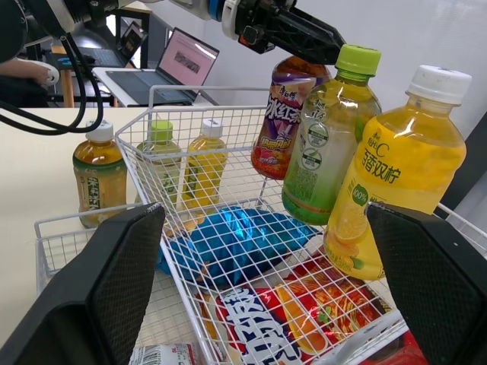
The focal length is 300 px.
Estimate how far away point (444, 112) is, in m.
0.171
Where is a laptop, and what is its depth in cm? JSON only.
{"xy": [186, 61], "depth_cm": 115.5}
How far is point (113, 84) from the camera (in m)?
1.094
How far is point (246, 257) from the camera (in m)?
0.309
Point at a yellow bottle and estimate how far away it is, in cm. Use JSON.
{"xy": [409, 153], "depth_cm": 17.2}
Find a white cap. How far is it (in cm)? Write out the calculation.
Position in the image: (434, 83)
Edges: (435, 100), (444, 68)
Apparent size = √((444 - 435)² + (100 - 68)²) = 33 px
Actual size ≈ 1.8 cm
Distance = focal length · actual size / apparent size = 300 · 1.8 / 33 = 16.4 cm
